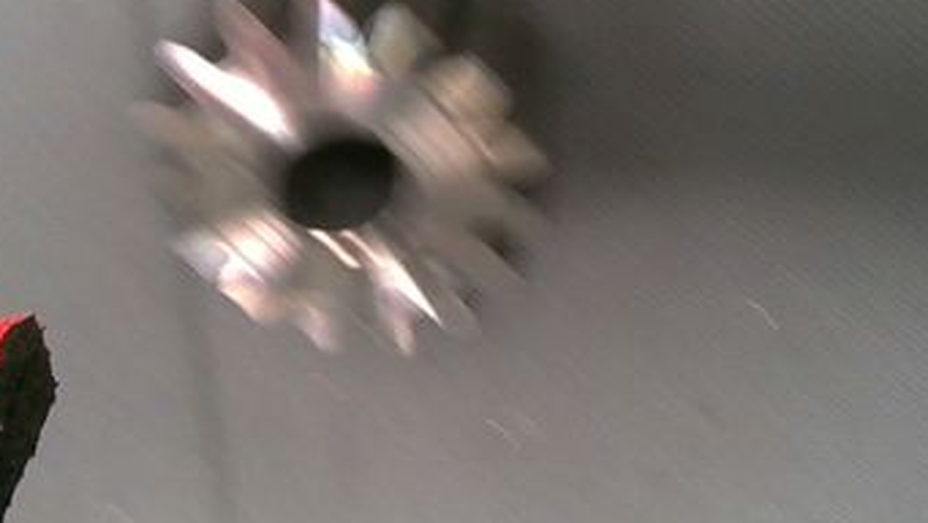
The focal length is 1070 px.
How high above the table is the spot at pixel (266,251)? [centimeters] 2.2 centimetres.
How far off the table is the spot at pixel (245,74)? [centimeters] 1.9 centimetres.
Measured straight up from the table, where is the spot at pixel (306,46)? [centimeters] 1.8 centimetres.
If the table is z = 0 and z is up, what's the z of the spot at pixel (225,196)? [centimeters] 2.1 centimetres.
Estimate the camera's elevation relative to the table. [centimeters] 11.9 centimetres.
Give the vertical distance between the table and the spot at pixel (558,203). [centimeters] 0.0 centimetres.
